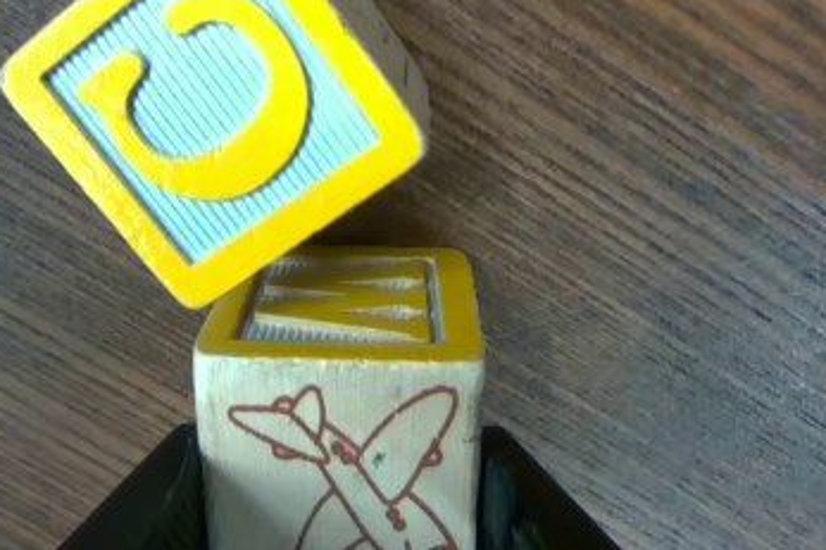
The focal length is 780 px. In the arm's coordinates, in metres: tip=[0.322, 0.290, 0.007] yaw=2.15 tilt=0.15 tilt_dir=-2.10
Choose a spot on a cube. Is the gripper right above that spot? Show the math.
Cube: at (336, 370)
Going straight down, the gripper lands at: (340, 462)
Offset right in the image ≈ 0.000 m
Offset up in the image ≈ 0.020 m
Image right, in the arm's axes = (cos(yaw), sin(yaw)) = (cos(2.15), sin(2.15)) = (-0.547, 0.837)
Image up, in the arm's axes = (-sin(yaw), cos(yaw)) = (-0.837, -0.547)
Move = offset right · image right + offset up · image up = 0.000 · (-0.547, 0.837) + 0.020 · (-0.837, -0.547) = (-0.017, -0.011) m
Target = tip + move = (0.322, 0.290) + (-0.017, -0.011) = (0.305, 0.279) m
Length of the move = √((-0.017)² + (-0.011)²) = 0.02025 m
Lined up (within 0.02 m)? 0.02025 ≥ 0.02, so no
